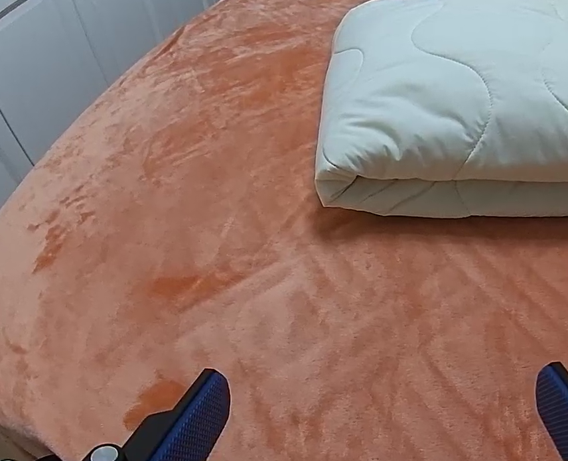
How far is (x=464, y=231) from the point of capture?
25.1cm

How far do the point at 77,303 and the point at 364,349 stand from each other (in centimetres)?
22.2

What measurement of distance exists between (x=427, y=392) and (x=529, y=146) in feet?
0.49

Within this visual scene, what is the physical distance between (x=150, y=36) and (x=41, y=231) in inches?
52.05

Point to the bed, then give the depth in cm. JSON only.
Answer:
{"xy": [182, 220], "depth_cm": 32.5}

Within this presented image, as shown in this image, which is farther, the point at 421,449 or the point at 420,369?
the point at 420,369

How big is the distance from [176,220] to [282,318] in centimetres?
13.6

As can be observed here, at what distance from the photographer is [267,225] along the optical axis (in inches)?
11.74

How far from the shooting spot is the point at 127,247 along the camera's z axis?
319 millimetres

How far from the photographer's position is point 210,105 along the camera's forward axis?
45.6 cm

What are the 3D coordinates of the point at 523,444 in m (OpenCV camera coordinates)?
(0.112, 0.105, 0.154)

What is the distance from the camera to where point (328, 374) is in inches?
8.25

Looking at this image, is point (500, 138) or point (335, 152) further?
point (335, 152)

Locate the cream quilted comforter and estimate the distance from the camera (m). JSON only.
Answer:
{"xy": [497, 101], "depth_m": 0.207}

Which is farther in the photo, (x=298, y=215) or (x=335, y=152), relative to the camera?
(x=298, y=215)

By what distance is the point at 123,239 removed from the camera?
32.7cm

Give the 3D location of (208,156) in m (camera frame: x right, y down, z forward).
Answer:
(-0.073, -0.070, 0.380)

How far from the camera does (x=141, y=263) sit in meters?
0.30

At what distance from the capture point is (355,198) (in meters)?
0.26
